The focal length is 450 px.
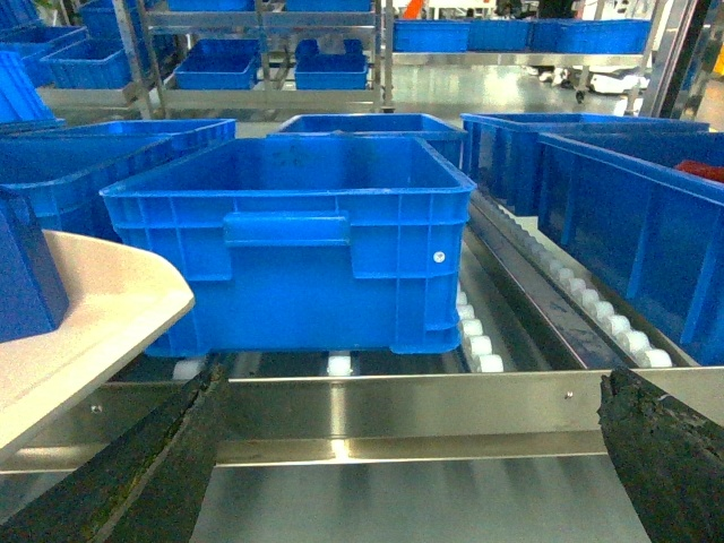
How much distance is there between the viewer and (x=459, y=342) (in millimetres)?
492

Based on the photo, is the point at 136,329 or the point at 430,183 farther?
the point at 430,183

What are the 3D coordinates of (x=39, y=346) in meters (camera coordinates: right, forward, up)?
(-0.200, 0.270, -0.040)

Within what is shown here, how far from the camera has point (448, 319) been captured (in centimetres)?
43.4

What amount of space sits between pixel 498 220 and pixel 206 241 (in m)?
0.594

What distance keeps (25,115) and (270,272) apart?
40.99 inches

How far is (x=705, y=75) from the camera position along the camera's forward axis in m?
1.012

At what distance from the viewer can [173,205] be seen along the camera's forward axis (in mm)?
377

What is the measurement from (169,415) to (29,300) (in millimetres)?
261

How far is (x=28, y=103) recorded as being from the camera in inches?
42.11

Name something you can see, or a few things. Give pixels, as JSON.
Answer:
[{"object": "rail", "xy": [396, 413]}]

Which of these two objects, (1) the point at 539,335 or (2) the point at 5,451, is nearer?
(2) the point at 5,451

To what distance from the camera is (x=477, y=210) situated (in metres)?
0.843

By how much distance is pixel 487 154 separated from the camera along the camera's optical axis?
1032 mm

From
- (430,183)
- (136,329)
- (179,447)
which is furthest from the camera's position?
(430,183)

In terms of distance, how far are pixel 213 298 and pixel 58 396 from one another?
198 millimetres

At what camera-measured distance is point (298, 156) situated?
775 mm

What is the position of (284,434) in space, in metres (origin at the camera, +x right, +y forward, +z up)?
(-0.079, 0.413, -0.142)
